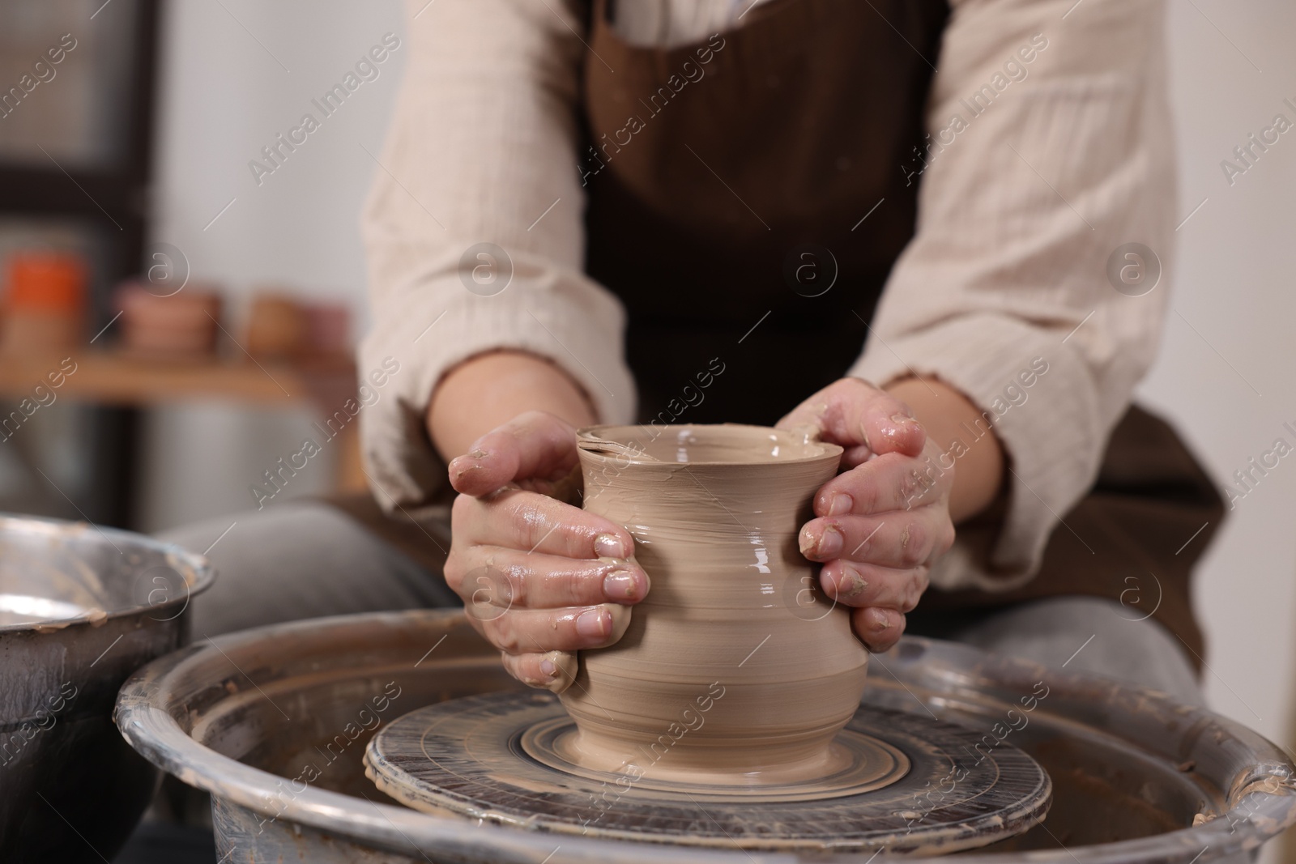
- In the real world, how wide is the wet clay vessel (centimetres)? No need to be exact. Leave out the unit.
= 11
- What's the real length of the potter's wheel, longest dimension (centimetres)? No need to be exact. Leave out the unit.
= 28
- What's the camera's distance to the potter's wheel (centimetres)? No need to be exact. Leave out the unit.
= 69
